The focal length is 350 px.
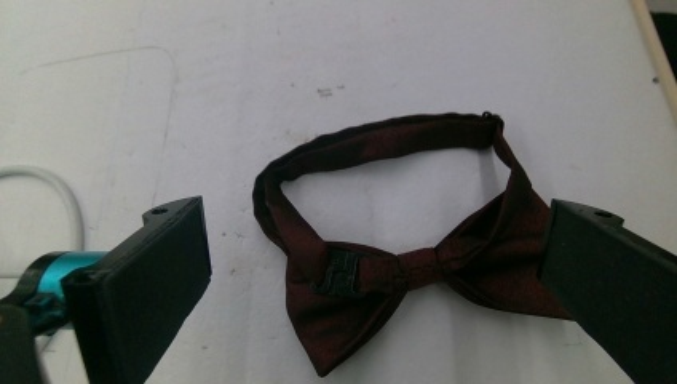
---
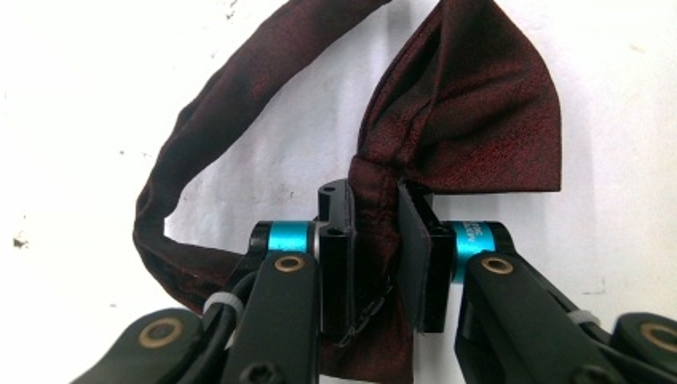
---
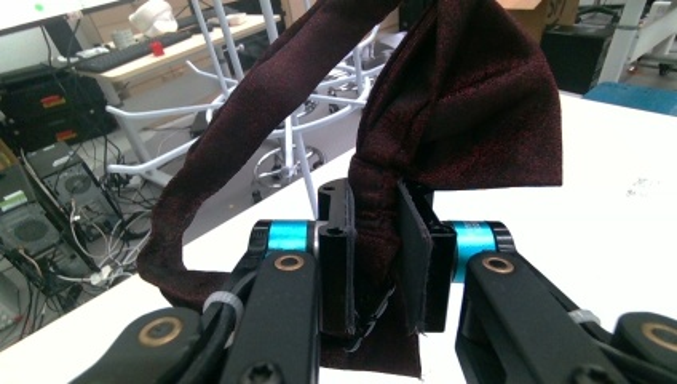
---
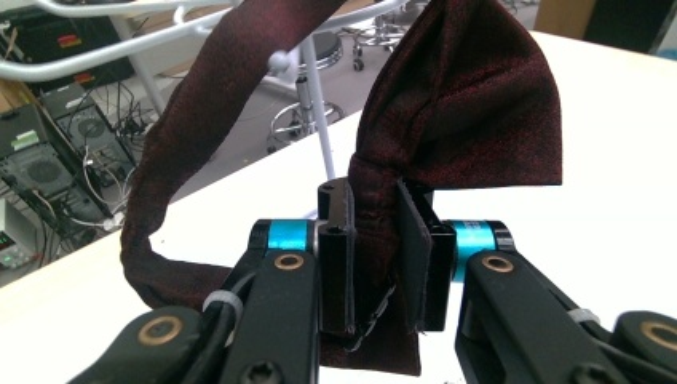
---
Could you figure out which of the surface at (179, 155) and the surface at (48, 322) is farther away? The surface at (48, 322)
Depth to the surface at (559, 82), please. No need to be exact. 0.46 metres
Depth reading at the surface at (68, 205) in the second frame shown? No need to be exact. 0.13 metres
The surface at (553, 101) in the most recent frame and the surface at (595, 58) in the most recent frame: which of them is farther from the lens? The surface at (595, 58) in the most recent frame
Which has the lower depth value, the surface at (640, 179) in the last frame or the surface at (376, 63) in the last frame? The surface at (640, 179) in the last frame
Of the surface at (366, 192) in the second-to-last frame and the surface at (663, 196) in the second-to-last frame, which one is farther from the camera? The surface at (663, 196) in the second-to-last frame
